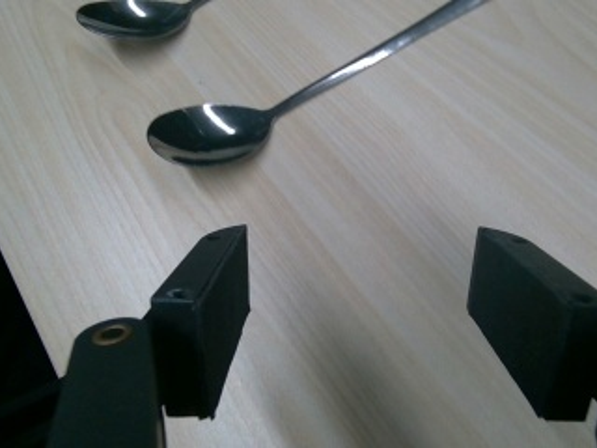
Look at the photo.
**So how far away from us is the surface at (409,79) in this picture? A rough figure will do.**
Roughly 18 centimeters

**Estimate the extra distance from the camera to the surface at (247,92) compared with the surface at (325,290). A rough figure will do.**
Roughly 4 centimeters

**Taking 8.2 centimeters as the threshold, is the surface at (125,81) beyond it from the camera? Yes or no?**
Yes

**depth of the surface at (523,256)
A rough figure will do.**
Roughly 8 centimeters

